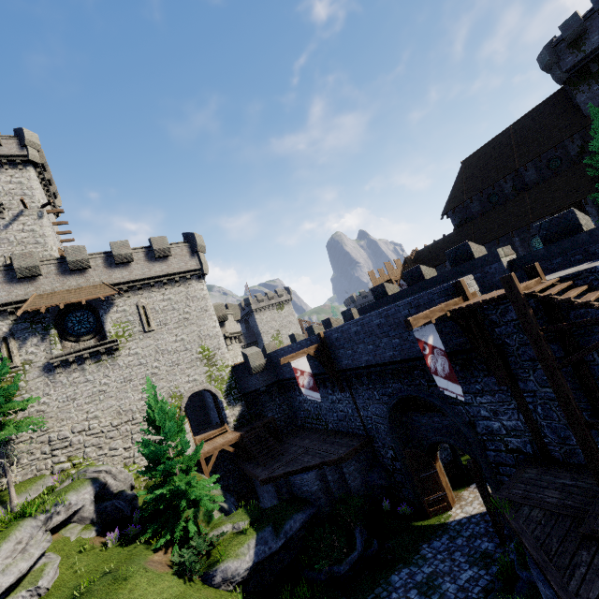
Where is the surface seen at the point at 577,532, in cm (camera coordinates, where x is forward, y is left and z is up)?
(759, -704, -590)

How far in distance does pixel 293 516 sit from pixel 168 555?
596 cm

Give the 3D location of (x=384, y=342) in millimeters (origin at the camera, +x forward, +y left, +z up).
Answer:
(15094, -4269, -2146)

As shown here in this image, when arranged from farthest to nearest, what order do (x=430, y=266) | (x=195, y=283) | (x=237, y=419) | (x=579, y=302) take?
(x=430, y=266), (x=195, y=283), (x=237, y=419), (x=579, y=302)

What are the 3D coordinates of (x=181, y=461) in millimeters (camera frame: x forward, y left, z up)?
(16031, 6337, -8692)

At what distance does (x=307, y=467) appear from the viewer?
1755 cm

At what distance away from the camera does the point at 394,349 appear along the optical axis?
14641 millimetres

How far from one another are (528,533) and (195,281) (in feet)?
85.4

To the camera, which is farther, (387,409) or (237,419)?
(237,419)

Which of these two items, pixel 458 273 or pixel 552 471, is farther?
pixel 458 273

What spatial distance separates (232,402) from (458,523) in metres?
17.6

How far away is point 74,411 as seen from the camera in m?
20.7

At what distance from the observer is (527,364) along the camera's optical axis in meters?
10.4

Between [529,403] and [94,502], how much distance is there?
20631 millimetres

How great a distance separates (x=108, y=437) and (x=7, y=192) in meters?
24.4

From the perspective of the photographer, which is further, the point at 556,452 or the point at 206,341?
the point at 206,341

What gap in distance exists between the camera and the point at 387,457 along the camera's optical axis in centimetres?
1770

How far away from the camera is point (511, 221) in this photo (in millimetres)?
31141

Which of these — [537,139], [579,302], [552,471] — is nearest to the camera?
[579,302]

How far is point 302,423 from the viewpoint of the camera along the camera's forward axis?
2595 centimetres

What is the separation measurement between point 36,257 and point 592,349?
30.1m

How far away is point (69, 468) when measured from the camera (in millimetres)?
19125

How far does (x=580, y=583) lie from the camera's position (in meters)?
6.45
